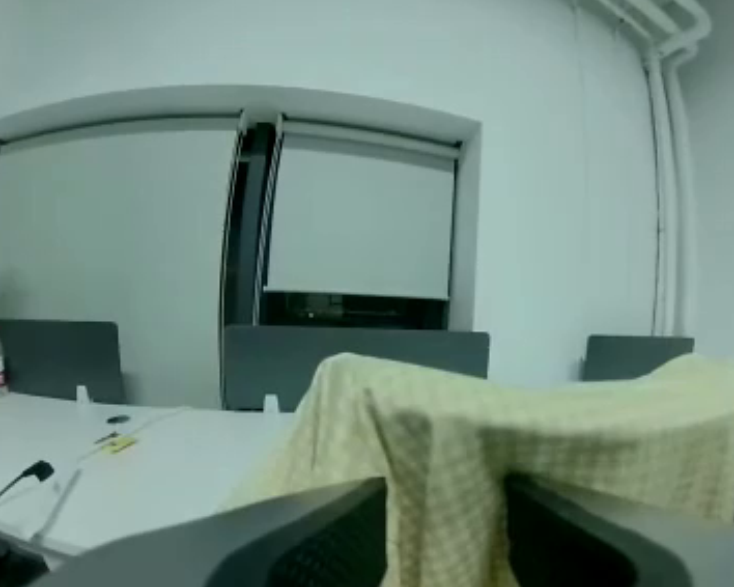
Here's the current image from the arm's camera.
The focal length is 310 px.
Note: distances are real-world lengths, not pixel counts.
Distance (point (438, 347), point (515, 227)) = 20.7 inches
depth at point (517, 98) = 41.2 inches
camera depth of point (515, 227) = 40.4 inches
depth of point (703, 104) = 38.6 inches
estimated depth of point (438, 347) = 35.7 inches
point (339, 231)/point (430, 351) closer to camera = Point (430, 351)
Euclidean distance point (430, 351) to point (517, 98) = 40.9 inches
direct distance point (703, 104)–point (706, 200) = 23.6 inches
